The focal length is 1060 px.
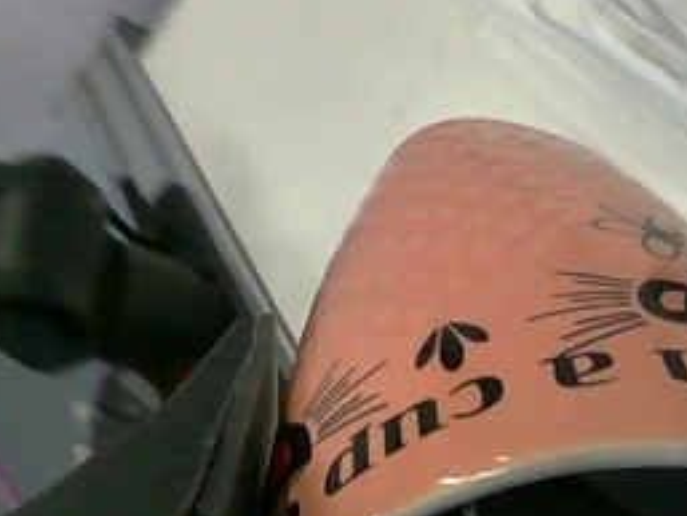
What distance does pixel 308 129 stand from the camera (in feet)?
1.842

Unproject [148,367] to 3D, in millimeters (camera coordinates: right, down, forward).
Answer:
(-97, 54, 529)

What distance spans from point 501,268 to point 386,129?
41.4 cm

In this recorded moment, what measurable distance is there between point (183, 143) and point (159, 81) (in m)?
0.074

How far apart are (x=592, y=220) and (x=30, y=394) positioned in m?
0.626

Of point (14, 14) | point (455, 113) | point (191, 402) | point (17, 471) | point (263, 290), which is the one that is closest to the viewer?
point (191, 402)

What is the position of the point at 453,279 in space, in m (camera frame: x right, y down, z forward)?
(0.011, 0.002, 0.109)

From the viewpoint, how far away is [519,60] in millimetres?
464

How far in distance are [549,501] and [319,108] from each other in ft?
1.602

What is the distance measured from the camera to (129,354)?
51.7 centimetres

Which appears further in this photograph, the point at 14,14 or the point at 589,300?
the point at 14,14

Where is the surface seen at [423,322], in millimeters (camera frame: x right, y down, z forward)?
(8, 6, 105)

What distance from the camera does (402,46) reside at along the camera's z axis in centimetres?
52.6

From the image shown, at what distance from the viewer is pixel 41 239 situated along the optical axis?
1.535 feet

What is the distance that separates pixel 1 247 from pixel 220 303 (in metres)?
0.123

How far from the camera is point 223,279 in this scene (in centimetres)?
55.4

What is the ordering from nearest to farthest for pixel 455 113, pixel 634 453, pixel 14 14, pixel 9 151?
pixel 634 453, pixel 455 113, pixel 14 14, pixel 9 151

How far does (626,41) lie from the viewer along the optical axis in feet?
1.392

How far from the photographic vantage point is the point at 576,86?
436 mm

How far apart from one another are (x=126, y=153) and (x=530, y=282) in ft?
1.981

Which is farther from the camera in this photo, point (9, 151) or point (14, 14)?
point (9, 151)

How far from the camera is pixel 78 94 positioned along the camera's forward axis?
0.765m

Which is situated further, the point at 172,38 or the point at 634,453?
the point at 172,38
